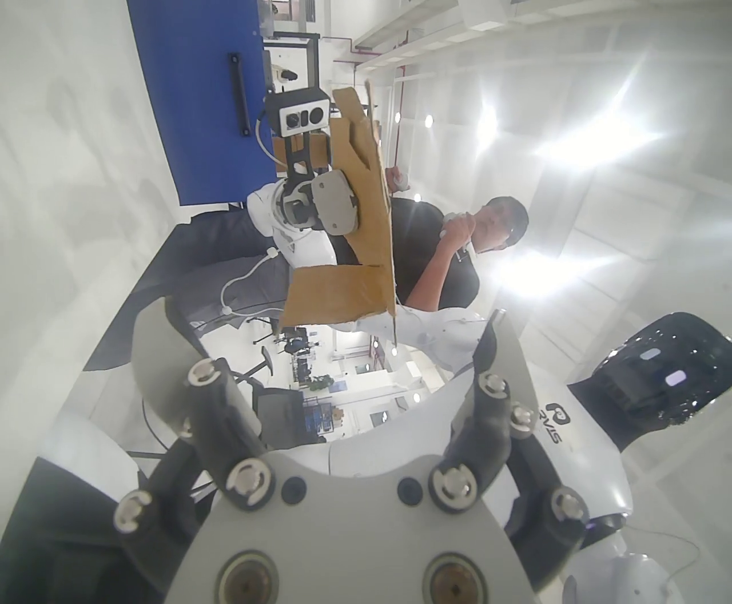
Is the point at 592,542 further back in the scene than the point at 592,237? Yes or no?
Answer: no
I want the one farther from the camera, the point at 469,127 or the point at 603,40.
Answer: The point at 469,127 is the farther one.
Guess how far the point at 492,47 is from the lens. In m, please.
Answer: Its depth is about 4.57 m.
For the log: distance between the point at 492,47 and the point at 592,237, in m?
Answer: Straight line: 3.81 m.
What's the distance to the point at 161,117 from the camera position, in m?
Answer: It's roughly 0.45 m from the lens.
Give me the depth of the point at 248,47. In m, please.
Answer: Approximately 0.47 m.
